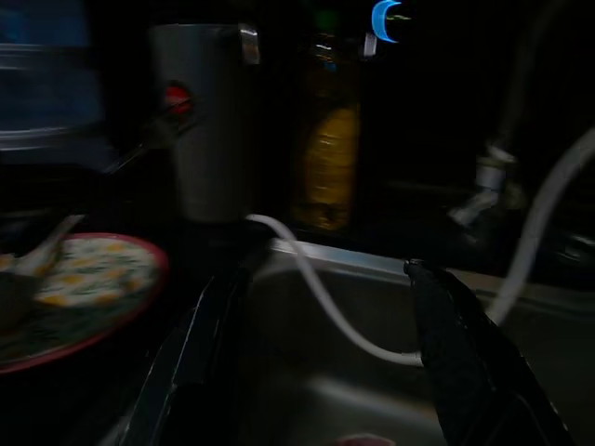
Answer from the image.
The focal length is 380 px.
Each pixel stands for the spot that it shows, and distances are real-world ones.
The distance from point column 234, row 170 to point column 129, row 235 is 15.5 cm.
The distance from point column 178, row 29 to point column 489, row 172 is 38.1 cm.
The distance from point column 334, row 386 to point column 316, row 319 is 10.6 cm.
The distance from the camera to point column 316, row 319 is 47.1 cm.
